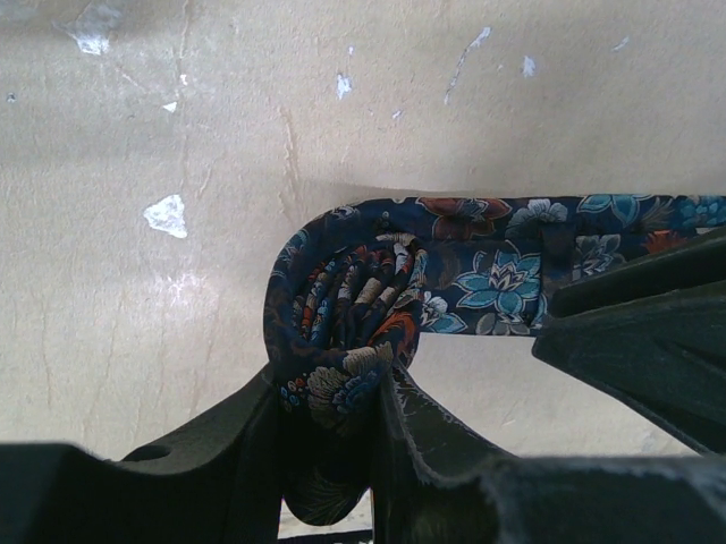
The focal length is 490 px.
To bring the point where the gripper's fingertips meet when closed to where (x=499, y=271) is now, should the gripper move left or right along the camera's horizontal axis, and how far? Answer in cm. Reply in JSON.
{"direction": "right", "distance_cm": 6.4}

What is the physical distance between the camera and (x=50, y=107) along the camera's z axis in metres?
0.17

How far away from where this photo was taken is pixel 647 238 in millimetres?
204

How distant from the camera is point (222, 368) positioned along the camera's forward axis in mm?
220

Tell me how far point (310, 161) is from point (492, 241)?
0.08 metres

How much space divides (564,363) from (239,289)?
0.425ft

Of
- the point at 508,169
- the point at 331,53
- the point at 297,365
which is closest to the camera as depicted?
the point at 297,365

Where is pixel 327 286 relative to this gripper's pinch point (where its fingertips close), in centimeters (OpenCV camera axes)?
(-0.4, -2.2, 0.5)

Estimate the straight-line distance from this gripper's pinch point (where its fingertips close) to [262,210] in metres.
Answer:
0.08

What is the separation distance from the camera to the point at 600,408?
248 mm

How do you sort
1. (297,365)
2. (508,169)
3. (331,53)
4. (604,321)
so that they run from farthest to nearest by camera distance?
(508,169)
(331,53)
(604,321)
(297,365)

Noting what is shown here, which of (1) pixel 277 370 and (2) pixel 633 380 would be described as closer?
(1) pixel 277 370

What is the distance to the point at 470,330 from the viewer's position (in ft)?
0.69

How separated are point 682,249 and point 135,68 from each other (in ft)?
0.63

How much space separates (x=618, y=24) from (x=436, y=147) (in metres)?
0.08

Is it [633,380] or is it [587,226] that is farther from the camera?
[587,226]

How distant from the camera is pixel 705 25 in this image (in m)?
0.18

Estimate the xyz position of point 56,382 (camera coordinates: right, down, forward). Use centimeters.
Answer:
(-13.6, 4.9, 21.4)

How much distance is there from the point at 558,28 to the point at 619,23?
0.94 inches

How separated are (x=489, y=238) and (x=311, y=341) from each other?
101mm

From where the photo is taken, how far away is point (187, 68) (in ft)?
0.57

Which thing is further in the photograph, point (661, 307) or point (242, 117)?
point (242, 117)

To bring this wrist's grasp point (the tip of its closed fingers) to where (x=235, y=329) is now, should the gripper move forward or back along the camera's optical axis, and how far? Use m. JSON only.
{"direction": "forward", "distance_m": 0.065}

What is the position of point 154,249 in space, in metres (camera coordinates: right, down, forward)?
(-0.084, -0.009, 0.197)

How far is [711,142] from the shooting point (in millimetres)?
202

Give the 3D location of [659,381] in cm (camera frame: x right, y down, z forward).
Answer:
(8.3, 3.1, 13.5)

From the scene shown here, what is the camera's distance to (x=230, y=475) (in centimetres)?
6.3
